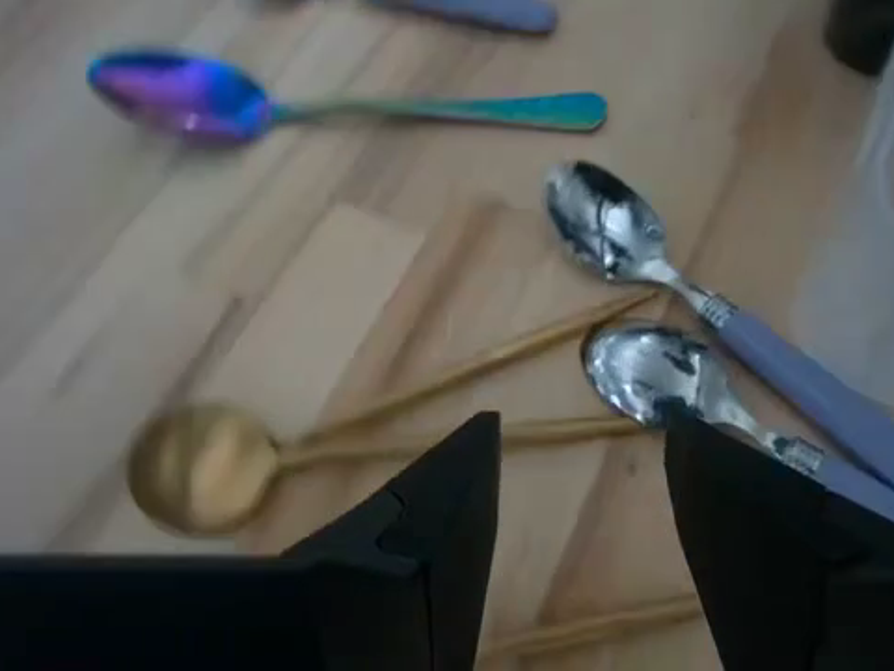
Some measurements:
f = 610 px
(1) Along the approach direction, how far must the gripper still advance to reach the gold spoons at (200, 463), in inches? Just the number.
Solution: 2
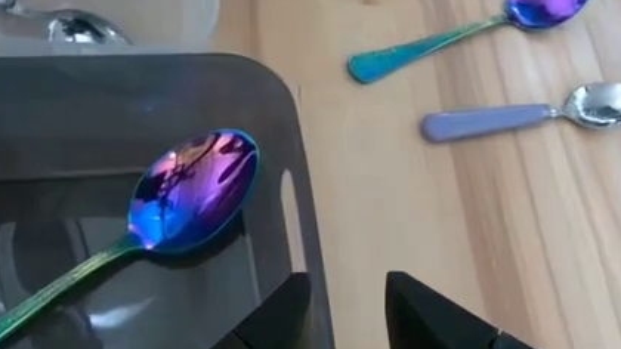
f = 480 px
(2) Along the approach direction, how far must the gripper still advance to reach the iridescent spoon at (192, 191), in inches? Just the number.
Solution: 4
